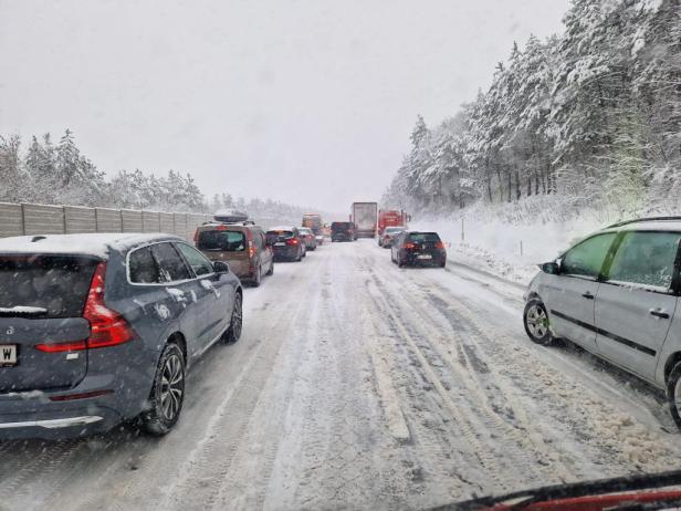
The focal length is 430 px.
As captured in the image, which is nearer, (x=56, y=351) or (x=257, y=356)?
(x=56, y=351)

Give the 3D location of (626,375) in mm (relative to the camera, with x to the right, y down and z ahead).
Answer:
(3143, 1319, 4730)

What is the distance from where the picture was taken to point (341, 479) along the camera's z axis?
2.91 metres

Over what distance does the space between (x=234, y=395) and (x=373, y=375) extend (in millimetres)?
1535

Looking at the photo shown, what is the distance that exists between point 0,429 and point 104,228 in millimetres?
18870

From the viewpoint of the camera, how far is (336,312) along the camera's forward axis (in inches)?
329

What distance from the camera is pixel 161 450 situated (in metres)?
3.31

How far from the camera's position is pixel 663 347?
11.6 feet

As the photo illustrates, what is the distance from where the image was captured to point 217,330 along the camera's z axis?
17.9 feet

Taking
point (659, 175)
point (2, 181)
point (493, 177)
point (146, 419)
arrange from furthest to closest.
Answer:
1. point (493, 177)
2. point (2, 181)
3. point (659, 175)
4. point (146, 419)

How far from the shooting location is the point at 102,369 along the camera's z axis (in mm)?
2998

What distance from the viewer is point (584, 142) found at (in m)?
24.1

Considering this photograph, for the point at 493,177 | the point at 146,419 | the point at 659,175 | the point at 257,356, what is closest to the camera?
the point at 146,419

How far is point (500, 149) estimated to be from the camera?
38.4m

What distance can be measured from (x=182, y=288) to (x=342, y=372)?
2.02 m

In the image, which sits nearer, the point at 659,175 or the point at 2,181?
the point at 659,175

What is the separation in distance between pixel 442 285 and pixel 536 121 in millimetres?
25797

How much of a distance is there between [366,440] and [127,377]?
1870mm

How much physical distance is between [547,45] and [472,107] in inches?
831

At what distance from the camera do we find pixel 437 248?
16.1m

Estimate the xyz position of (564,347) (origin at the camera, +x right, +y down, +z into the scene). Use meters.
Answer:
(3.05, 1.26, 5.86)

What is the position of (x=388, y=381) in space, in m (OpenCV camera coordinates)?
(0.53, 1.37, 4.71)
